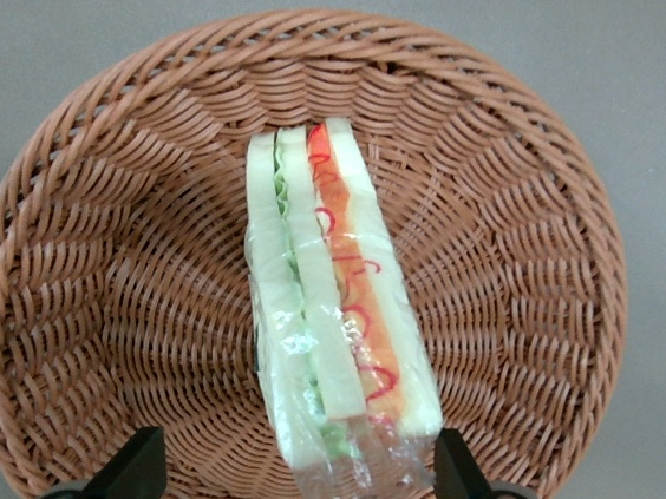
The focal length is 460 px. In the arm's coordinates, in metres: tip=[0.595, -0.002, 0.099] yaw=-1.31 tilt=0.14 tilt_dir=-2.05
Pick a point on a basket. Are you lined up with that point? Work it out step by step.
Basket: at (98, 296)
Spot straight below the gripper: (303, 435)
Error right in the image ≈ -0.098 m
Error up in the image ≈ 0.031 m
Image right, in the arm's axes = (cos(yaw), sin(yaw)) = (cos(-1.31), sin(-1.31)) = (0.258, -0.966)
Image up, in the arm's axes = (-sin(yaw), cos(yaw)) = (0.966, 0.258)
Move = error right · image right + error up · image up = -0.098 · (0.258, -0.966) + 0.031 · (0.966, 0.258) = (0.005, 0.103) m
New position = tip + move = (0.595, -0.002) + (0.005, 0.103) = (0.600, 0.101) m
Length of the move = √(0.005² + 0.103²) = 0.103 m
Lined up (within 0.02 m)? 0.103 ≥ 0.02, so no
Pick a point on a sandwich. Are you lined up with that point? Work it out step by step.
Sandwich: at (334, 319)
Spot straight below the gripper: (303, 435)
Error right in the image ≈ 0.011 m
Error up in the image ≈ 0.046 m
Image right, in the arm's axes = (cos(yaw), sin(yaw)) = (cos(-1.31), sin(-1.31)) = (0.258, -0.966)
Image up, in the arm's axes = (-sin(yaw), cos(yaw)) = (0.966, 0.258)
Move = error right · image right + error up · image up = 0.011 · (0.258, -0.966) + 0.046 · (0.966, 0.258) = (0.047, 0.001) m
New position = tip + move = (0.595, -0.002) + (0.047, 0.001) = (0.642, -0.001) m
Length of the move = √(0.047² + 0.001²) = 0.047 m
Lined up (within 0.02 m)? 0.047 ≥ 0.02, so no
